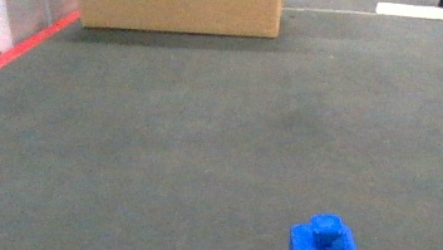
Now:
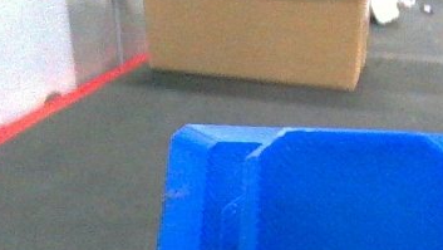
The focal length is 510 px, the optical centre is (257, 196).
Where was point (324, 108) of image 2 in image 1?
[253, 52]
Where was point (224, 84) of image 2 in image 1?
[157, 37]
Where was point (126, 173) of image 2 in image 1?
[93, 110]
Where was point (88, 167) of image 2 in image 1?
[55, 107]
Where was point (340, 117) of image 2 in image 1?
[269, 58]
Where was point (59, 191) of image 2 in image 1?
[37, 126]
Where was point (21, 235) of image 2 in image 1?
[17, 159]
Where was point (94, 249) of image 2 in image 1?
[88, 163]
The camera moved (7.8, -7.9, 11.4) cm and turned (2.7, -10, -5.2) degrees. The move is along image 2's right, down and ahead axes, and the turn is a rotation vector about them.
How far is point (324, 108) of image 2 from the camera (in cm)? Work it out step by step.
Match in image 1: (253, 52)
Lens distortion: small
Without the rotation = (253, 52) rotated by (-2.7, 10, 5.2) degrees = (354, 80)
Parallax in x = 354 - 324 = 30 px
Pixels from centre = 354 - 257 = 97 px
Depth = (focal length * move right - pixels from centre * move ahead) / parallax = (510 * 7.8 - 97 * 11.4) / 30 = (3978 - 1105.8) / 30 = 2872.2 / 30 = 95.7 cm
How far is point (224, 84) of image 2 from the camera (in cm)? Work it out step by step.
Match in image 1: (157, 37)
Lens distortion: small
Without the rotation = (157, 37) rotated by (-2.7, 10, 5.2) degrees = (261, 61)
Parallax in x = 261 - 224 = 37 px
Pixels from centre = 261 - 257 = 4 px
Depth = (focal length * move right - pixels from centre * move ahead) / parallax = (510 * 7.8 - 4 * 11.4) / 37 = (3978 - 45.6) / 37 = 3932.4 / 37 = 106.3 cm
